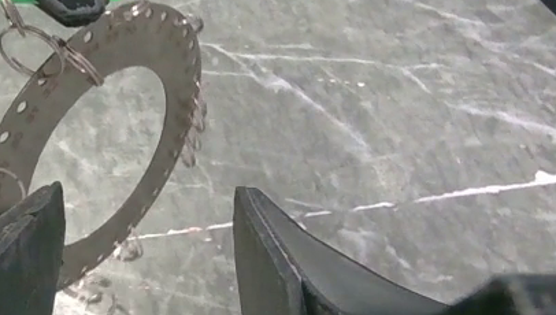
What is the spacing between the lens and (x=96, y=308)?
0.37 m

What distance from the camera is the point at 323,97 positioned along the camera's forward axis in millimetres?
456

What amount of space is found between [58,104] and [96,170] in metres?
0.27

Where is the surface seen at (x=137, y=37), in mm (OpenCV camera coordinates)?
(-43, -37, 179)

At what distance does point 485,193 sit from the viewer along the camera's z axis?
16.38 inches

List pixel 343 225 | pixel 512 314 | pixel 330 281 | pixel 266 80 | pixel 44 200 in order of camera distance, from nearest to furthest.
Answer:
pixel 512 314, pixel 330 281, pixel 44 200, pixel 343 225, pixel 266 80

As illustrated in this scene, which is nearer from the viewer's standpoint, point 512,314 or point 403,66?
point 512,314

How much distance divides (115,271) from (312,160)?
0.509 ft

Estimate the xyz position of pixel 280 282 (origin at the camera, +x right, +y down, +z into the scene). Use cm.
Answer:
(0.0, 1.8, 8.7)

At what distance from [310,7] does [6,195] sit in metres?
0.39

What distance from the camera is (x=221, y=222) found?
1.314 feet

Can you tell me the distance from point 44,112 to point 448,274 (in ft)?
0.96

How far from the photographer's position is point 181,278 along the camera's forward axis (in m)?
0.38

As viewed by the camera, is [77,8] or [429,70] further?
[429,70]

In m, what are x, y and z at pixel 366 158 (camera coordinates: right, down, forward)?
(0.059, 0.000, 0.429)

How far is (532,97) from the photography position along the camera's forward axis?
1.503 feet

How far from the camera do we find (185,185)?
41.5 cm

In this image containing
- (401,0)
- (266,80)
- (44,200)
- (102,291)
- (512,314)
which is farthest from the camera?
(401,0)

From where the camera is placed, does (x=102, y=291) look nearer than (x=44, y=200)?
No

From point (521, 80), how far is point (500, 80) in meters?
0.01

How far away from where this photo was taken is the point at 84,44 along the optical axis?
16.1 centimetres

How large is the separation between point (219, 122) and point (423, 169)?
145 millimetres

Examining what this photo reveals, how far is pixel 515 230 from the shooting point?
1.322ft
